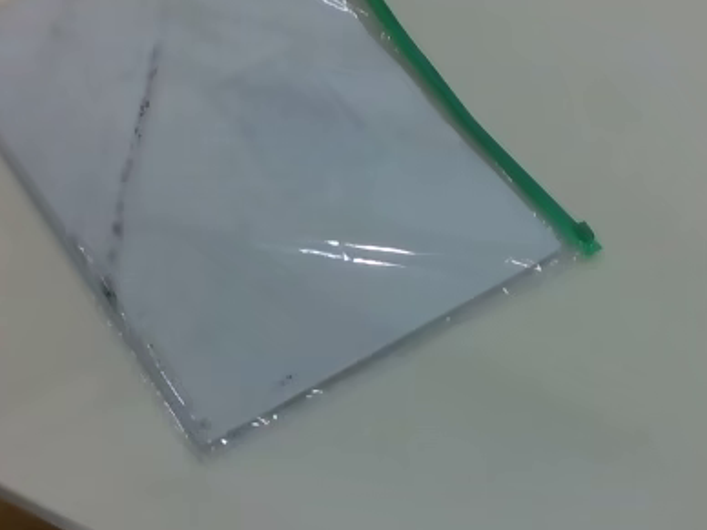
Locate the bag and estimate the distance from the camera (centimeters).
<254, 164>, 60.3 cm
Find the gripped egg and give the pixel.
I can't spot any gripped egg.
